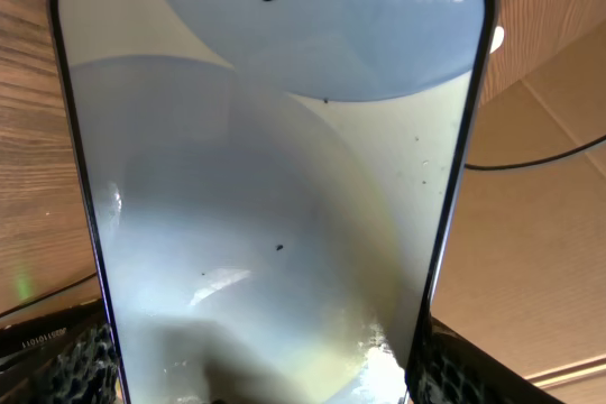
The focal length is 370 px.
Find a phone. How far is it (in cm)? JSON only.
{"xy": [260, 191], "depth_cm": 7.0}
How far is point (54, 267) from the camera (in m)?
0.294
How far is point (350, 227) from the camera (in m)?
0.073
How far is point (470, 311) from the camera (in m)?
0.647
